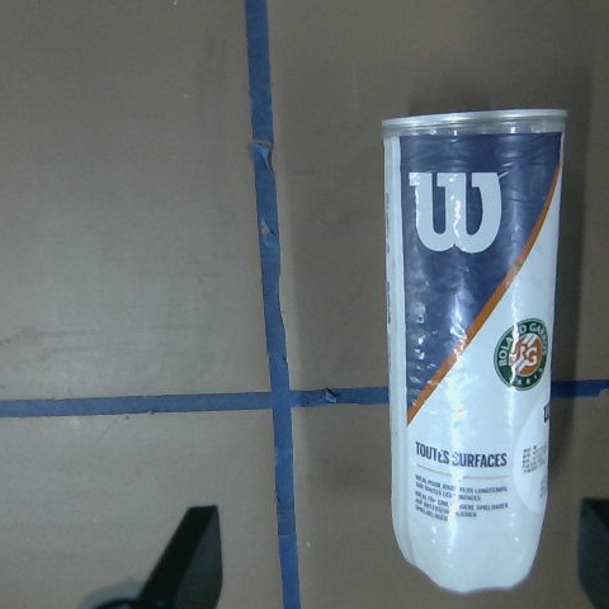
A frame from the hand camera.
Input: How far do I need to slide sideways to line up with the can seen at (471, 176)?
Output: 32 millimetres right
Input: How much distance separates the camera from the can seen at (471, 176)?
Output: approximately 219 millimetres
Input: In the camera's picture, would you move the gripper up or down to point at the can seen at (471, 176)?
Output: up
